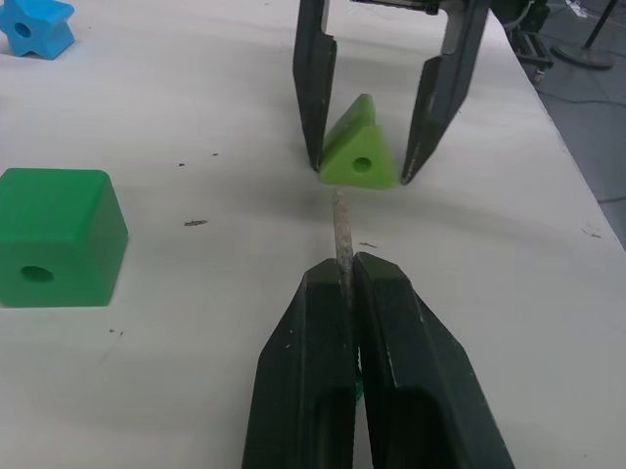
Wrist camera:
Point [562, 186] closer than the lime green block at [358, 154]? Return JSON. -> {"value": false}
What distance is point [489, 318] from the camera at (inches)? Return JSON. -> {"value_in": 4.8}
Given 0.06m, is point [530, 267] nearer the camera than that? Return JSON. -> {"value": false}
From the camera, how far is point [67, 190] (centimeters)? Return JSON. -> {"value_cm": 10.3}
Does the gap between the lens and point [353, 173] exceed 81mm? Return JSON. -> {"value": true}
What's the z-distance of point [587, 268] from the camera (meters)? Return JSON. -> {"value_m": 0.142}
